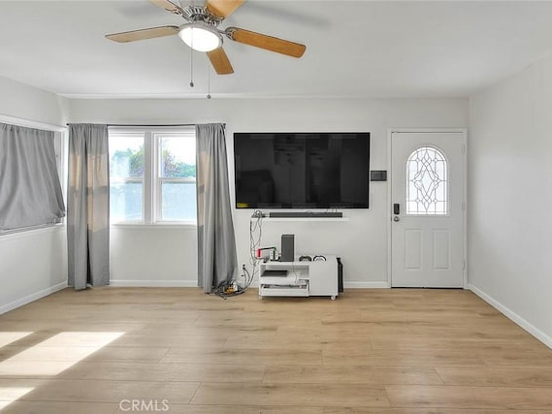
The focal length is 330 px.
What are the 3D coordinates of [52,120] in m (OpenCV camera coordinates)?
(-2.84, -1.10, 4.37)

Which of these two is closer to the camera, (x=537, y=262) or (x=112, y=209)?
(x=537, y=262)

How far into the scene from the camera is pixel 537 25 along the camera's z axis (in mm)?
2317

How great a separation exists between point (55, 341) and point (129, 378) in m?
1.09

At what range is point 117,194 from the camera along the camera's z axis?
4.72 metres

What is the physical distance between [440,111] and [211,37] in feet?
11.4

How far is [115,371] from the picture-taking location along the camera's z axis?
2.53 metres

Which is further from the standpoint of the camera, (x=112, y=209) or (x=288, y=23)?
(x=112, y=209)

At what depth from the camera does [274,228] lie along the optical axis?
456 cm

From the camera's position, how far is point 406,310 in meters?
3.64

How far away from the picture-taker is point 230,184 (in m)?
4.54

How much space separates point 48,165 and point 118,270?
5.24 ft

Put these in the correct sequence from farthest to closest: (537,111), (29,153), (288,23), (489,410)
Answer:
(29,153) → (537,111) → (288,23) → (489,410)

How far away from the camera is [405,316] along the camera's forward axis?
348cm

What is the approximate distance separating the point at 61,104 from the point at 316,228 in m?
3.76

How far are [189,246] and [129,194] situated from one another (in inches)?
43.9

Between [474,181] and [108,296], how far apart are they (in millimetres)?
4873

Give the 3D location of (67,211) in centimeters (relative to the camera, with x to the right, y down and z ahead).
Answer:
(-278, 6, 457)

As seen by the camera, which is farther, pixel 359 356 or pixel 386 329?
pixel 386 329

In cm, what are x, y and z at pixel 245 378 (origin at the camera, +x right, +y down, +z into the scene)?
(-21, 123, 240)

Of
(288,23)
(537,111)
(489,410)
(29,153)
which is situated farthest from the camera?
(29,153)

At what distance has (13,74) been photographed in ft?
12.0

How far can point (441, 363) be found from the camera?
254 centimetres
